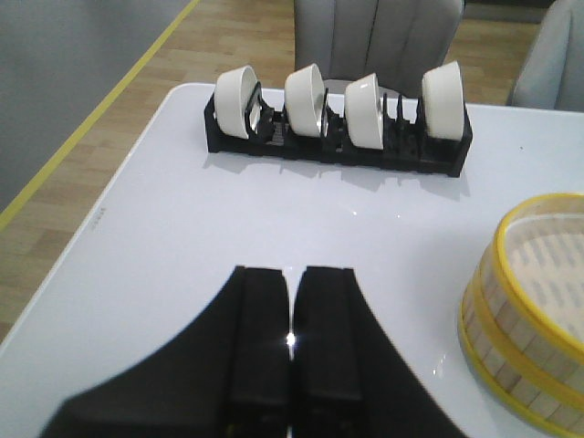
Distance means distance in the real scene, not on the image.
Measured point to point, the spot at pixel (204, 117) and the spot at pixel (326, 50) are 69.9 cm apart.
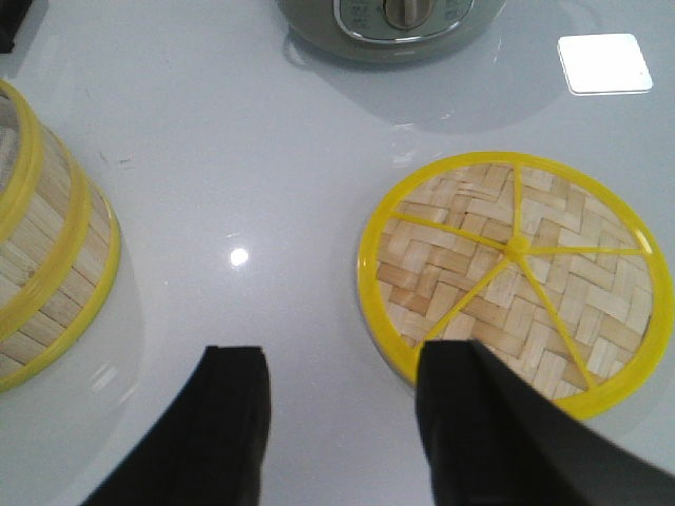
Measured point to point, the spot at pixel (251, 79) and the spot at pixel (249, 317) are 26.1 cm apart.
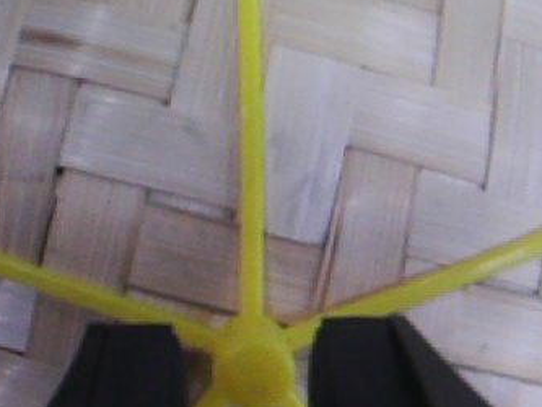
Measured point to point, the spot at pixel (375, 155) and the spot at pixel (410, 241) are 1.7 cm apart.
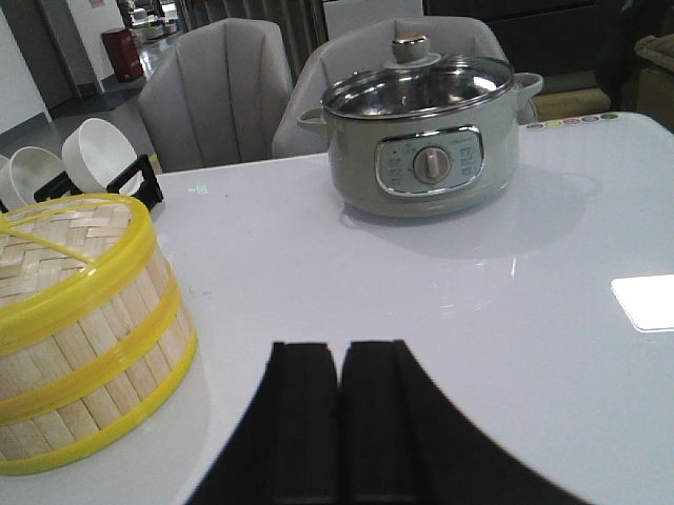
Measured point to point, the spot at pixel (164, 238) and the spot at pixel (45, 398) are 36.2 cm apart.
